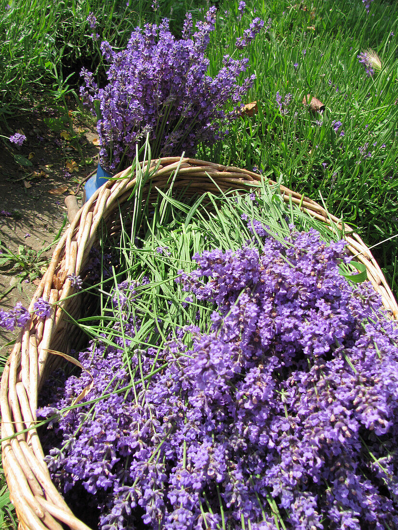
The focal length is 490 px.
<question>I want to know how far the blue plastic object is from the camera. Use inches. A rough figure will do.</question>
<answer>~32 inches</answer>
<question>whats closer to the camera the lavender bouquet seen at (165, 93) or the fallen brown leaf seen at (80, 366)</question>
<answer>the fallen brown leaf</answer>
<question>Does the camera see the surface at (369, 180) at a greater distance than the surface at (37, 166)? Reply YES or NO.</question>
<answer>NO</answer>
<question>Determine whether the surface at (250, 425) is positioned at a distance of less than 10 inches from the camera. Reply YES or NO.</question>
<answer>NO</answer>
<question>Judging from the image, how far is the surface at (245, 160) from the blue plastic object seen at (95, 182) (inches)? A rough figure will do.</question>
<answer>~11 inches</answer>
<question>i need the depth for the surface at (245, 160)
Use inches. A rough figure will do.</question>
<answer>~36 inches</answer>
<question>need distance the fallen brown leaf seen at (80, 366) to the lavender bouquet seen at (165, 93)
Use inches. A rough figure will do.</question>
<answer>~16 inches</answer>
